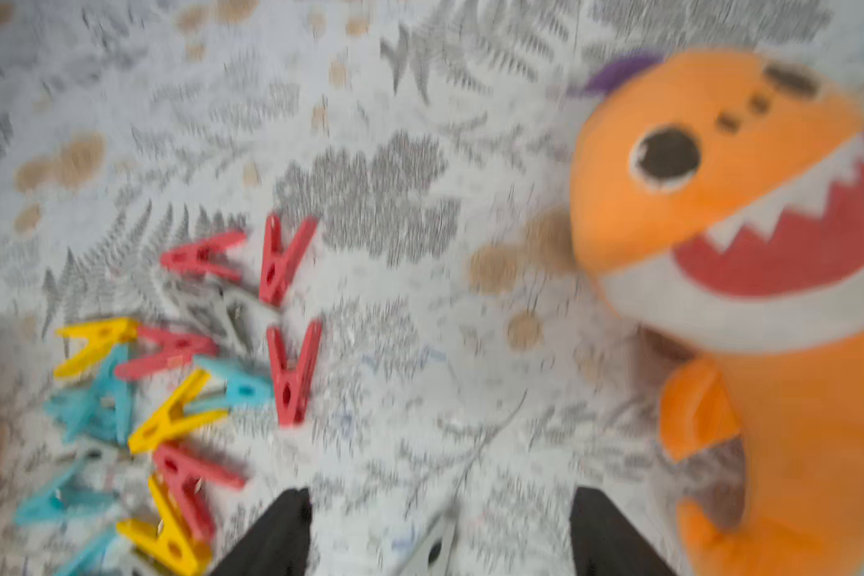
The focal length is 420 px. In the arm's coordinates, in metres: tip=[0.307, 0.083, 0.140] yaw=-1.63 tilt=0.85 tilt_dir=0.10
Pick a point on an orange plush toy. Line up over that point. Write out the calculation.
Orange plush toy: pixel (752, 226)
Where the gripper would land: (484, 478)
Error right in the picture ≈ 0.099 m
Error up in the picture ≈ 0.078 m
Picture right, in the arm's axes = (cos(yaw), sin(yaw)) = (cos(-1.63), sin(-1.63)) = (-0.059, -0.998)
Picture up, in the arm's axes = (-sin(yaw), cos(yaw)) = (0.998, -0.059)
Move = error right * picture right + error up * picture up = 0.099 * (-0.059, -0.998) + 0.078 * (0.998, -0.059) = (0.072, -0.103) m
Goal = tip + move = (0.307, 0.083) + (0.072, -0.103) = (0.379, -0.020) m
Length of the move = sqrt(0.072^2 + (-0.103)^2) = 0.126 m
Lined up before the move (within 0.02 m)? 0.126 >= 0.02, so no
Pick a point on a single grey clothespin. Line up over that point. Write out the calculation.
Single grey clothespin: pixel (424, 551)
Where the gripper would land: (484, 478)
Error right in the picture ≈ -0.030 m
Error up in the picture ≈ -0.032 m
Picture right, in the arm's axes = (cos(yaw), sin(yaw)) = (cos(-1.63), sin(-1.63)) = (-0.059, -0.998)
Picture up, in the arm's axes = (-sin(yaw), cos(yaw)) = (0.998, -0.059)
Move = error right * picture right + error up * picture up = -0.030 * (-0.059, -0.998) + (-0.032) * (0.998, -0.059) = (-0.030, 0.032) m
Goal = tip + move = (0.307, 0.083) + (-0.030, 0.032) = (0.277, 0.115) m
Length of the move = sqrt((-0.030)^2 + 0.032^2) = 0.044 m
Lined up before the move (within 0.02 m)? 0.044 >= 0.02, so no
